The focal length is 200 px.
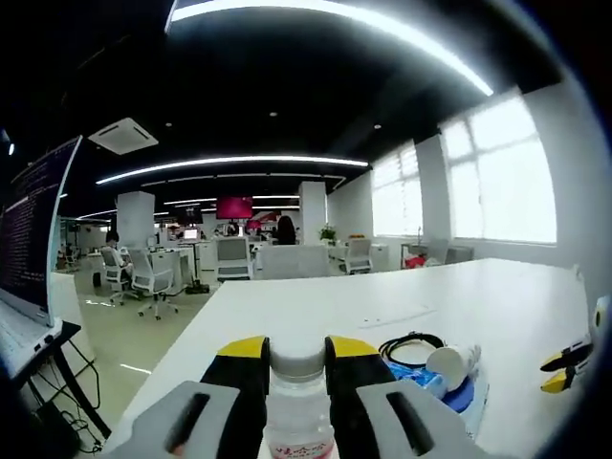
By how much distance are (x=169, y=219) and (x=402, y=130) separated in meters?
5.428

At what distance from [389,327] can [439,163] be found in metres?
3.241

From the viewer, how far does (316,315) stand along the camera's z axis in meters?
0.575

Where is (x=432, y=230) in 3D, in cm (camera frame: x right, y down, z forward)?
(213.5, -19.6, 281.4)

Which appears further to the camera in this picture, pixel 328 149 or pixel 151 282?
pixel 328 149

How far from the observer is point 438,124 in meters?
2.345

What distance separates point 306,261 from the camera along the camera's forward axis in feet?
4.420

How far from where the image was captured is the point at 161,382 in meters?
0.219

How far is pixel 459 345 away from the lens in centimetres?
29.3

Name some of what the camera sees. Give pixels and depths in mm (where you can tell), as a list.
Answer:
- blue-and-white flat packet [449, 394]
- clear water bottle [297, 421]
- white cylindrical container [449, 363]: 182 mm

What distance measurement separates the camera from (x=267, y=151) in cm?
391.7

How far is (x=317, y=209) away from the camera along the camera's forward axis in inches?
210.04

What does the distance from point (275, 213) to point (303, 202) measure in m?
0.774

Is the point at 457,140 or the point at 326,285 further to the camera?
the point at 457,140

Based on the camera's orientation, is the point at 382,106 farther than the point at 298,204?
No

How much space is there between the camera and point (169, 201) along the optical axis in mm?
4265

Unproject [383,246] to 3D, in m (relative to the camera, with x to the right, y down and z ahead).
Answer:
(1.451, 0.059, 3.390)

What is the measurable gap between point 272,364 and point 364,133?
3.903m
